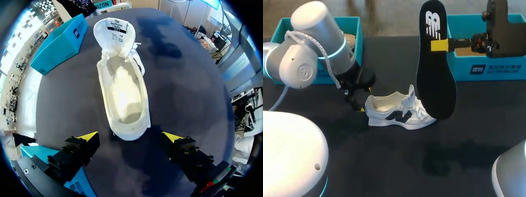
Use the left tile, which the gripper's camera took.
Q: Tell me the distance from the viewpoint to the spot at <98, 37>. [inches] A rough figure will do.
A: 5
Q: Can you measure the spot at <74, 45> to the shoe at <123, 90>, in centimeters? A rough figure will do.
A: 33
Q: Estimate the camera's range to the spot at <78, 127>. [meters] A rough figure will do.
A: 0.22
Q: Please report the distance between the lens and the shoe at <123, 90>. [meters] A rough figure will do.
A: 0.21
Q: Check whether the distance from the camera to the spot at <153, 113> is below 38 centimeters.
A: Yes
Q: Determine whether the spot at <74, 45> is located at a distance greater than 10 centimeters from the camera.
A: Yes
